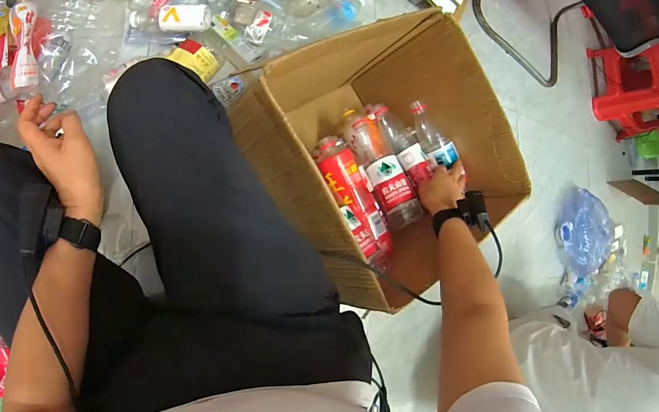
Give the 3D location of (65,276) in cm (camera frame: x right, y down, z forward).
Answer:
(-23.5, 6.2, 26.2)

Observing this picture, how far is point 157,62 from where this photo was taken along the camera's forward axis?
354 mm

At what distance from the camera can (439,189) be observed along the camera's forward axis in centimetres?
58.0

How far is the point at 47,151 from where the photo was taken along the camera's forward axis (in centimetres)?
26.8

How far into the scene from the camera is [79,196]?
28.0cm

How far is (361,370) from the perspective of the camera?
38.1 cm

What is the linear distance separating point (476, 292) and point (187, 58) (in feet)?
2.20

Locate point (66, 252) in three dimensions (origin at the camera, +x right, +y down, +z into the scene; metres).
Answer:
(-0.236, 0.040, 0.267)

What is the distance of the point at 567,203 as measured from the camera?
130.4 centimetres

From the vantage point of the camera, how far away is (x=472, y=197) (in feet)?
1.74

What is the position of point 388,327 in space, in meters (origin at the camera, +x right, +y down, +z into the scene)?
(0.170, 0.330, 0.962)

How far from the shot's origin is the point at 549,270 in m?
1.27

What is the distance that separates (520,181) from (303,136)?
0.49m

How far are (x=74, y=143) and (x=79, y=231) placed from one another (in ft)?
0.28

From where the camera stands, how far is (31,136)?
26.5 centimetres

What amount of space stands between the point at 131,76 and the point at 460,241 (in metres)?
0.46
